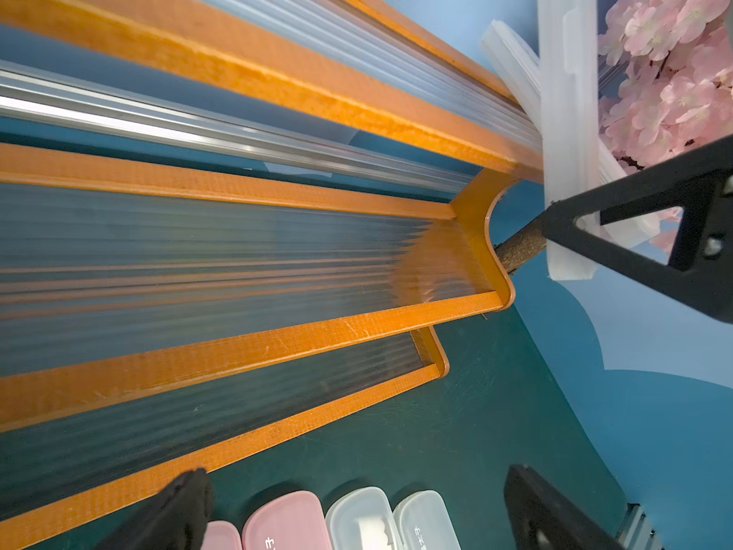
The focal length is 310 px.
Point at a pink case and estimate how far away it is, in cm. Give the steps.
Position in the image: (286, 525)
Opposite edges: (247, 520), (324, 520)
Span in pixels = 324 − 247 = 77 px
Actual span ≈ 7.1 cm
Distance from the camera = focal length × actual span ÷ span in pixels = 310 × 7.1 ÷ 77 = 28.6 cm
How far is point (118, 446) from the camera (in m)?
0.246
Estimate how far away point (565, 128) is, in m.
0.158
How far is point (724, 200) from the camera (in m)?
0.105
